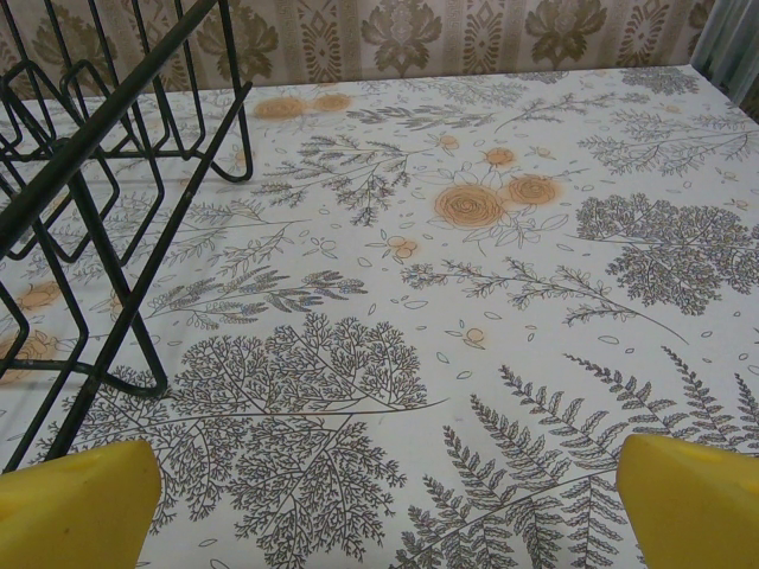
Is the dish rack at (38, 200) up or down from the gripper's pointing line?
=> up
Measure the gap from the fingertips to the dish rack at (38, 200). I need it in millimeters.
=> ~95 mm
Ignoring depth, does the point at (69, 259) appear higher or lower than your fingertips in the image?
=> higher
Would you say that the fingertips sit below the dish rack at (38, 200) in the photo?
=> yes
